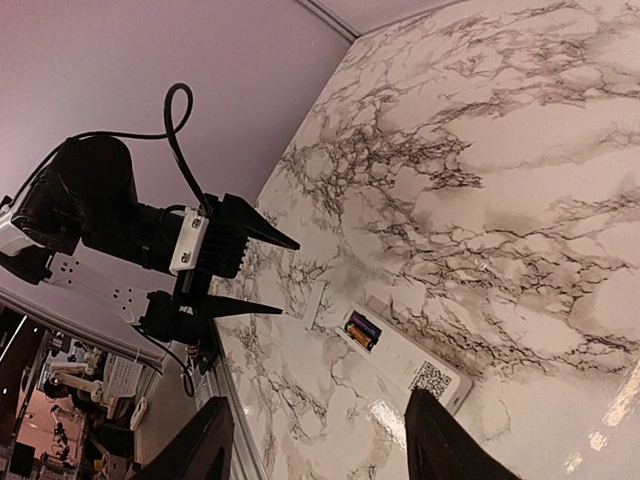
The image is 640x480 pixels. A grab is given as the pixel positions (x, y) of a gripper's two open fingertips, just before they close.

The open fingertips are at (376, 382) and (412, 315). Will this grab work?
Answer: Yes

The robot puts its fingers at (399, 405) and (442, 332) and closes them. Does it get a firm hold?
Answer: Yes

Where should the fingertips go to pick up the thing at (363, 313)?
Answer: [[382, 382], [416, 324]]

